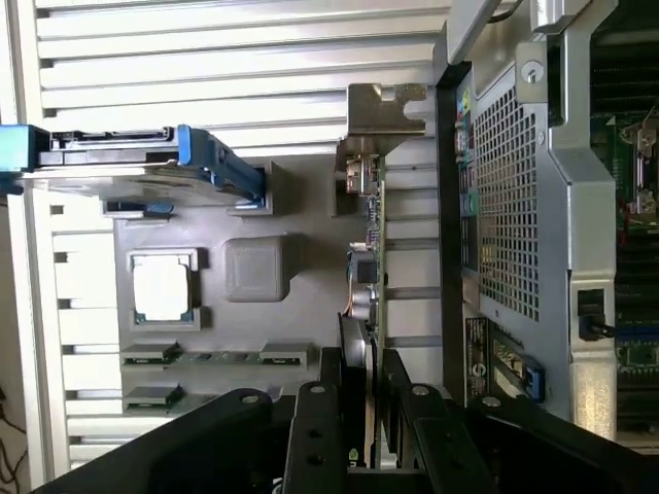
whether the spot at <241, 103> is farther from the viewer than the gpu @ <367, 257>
Yep.
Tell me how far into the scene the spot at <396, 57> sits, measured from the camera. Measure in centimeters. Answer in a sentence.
The camera sees the spot at <396, 57> at a depth of 31.9cm.
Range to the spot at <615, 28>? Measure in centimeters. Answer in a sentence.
In camera coordinates, the spot at <615, 28> has a depth of 27.3cm.
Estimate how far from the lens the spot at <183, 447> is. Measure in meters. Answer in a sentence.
From the lens, the spot at <183, 447> is about 0.084m away.
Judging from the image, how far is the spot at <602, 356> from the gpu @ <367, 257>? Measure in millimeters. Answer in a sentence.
The spot at <602, 356> and the gpu @ <367, 257> sit about 97mm from each other.
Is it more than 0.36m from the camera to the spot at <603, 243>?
Nope.
